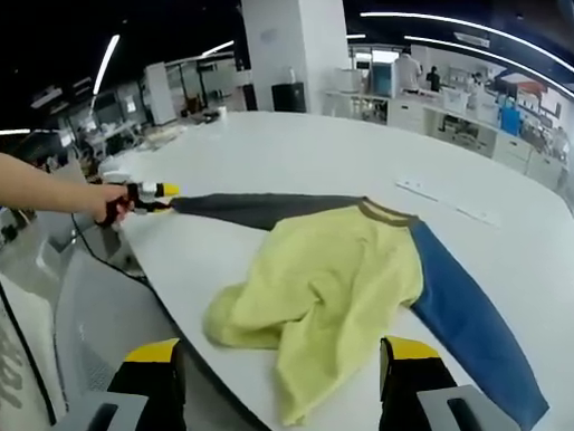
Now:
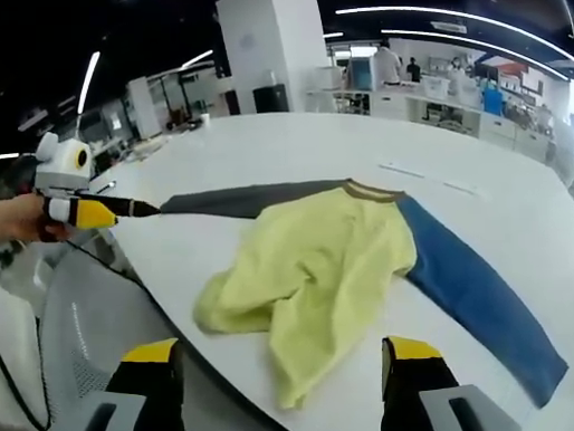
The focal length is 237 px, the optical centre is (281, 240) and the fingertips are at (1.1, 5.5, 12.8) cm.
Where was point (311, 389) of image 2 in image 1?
[312, 410]
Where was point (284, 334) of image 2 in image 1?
[291, 356]
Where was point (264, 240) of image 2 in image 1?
[277, 255]
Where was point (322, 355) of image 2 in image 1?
[325, 379]
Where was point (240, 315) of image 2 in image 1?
[250, 332]
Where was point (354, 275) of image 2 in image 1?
[363, 303]
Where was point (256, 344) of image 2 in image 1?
[263, 360]
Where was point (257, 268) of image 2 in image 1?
[269, 285]
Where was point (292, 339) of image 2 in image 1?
[298, 362]
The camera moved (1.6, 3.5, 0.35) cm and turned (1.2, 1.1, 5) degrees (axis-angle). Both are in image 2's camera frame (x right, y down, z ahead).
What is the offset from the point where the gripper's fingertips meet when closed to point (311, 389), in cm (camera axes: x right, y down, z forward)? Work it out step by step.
In image 1: (312, 410)
Lens distortion: too large to triangulate
Estimated depth ≈ 20.8 cm
Right of the camera ≈ 3.1 cm
Down from the camera ≈ 15.3 cm
Offset = (right, down, depth) - fingertips = (3.1, 15.3, 20.8) - (1.1, 5.5, 12.8) = (2.0, 9.8, 8.0) cm
Is that point where the fingertips would close? no
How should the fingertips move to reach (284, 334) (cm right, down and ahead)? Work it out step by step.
In image 1: (291, 356)
Lens distortion: too large to triangulate
Estimated depth ≈ 25.0 cm
Right of the camera ≈ 0.3 cm
Down from the camera ≈ 10.5 cm
Offset = (right, down, depth) - fingertips = (0.3, 10.5, 25.0) - (1.1, 5.5, 12.8) = (-0.8, 5.0, 12.2) cm
Is that point where the fingertips would close? no
